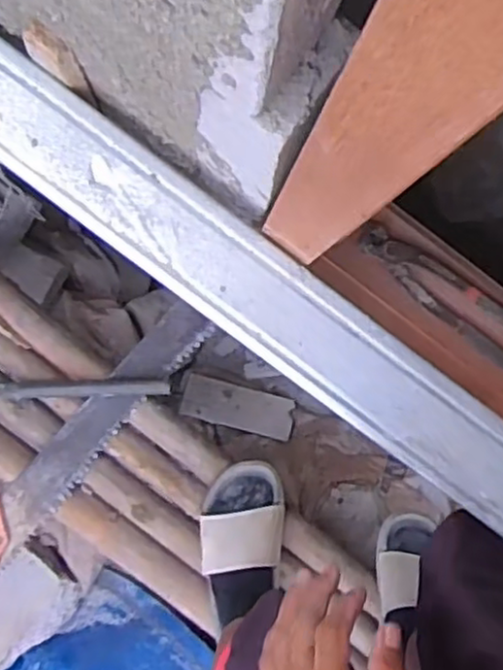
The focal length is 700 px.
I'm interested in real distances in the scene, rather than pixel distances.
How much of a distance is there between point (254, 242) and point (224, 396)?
2.427ft

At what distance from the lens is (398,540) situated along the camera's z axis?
0.972 meters

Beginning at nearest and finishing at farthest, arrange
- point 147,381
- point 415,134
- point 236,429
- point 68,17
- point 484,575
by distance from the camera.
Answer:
point 415,134 < point 68,17 < point 484,575 < point 147,381 < point 236,429

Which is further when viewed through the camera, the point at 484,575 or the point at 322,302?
the point at 484,575

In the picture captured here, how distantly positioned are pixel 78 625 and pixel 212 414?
43.4cm

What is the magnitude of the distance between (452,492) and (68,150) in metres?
0.376

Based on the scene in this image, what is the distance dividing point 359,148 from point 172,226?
0.851 feet

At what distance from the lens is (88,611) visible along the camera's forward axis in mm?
1256

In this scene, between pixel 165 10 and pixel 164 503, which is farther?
pixel 164 503

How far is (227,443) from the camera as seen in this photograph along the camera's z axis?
1.226 meters

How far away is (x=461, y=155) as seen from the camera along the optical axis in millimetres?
1084

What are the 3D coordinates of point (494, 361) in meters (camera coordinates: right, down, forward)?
(0.209, 0.023, 0.590)

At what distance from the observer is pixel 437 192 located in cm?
111.0

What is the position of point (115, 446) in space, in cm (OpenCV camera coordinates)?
(-18.0, 14.7, 95.1)

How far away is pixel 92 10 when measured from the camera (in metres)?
0.356

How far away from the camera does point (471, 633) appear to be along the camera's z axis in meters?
0.575

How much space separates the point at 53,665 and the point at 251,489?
56.6 centimetres

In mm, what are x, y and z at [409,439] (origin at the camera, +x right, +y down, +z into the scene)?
(118, 77, 517)

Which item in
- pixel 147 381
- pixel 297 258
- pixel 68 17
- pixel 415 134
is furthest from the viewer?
pixel 147 381

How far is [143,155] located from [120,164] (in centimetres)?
1.7

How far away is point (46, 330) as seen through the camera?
942 mm

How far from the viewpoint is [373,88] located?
0.218 m

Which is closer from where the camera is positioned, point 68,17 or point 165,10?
point 165,10
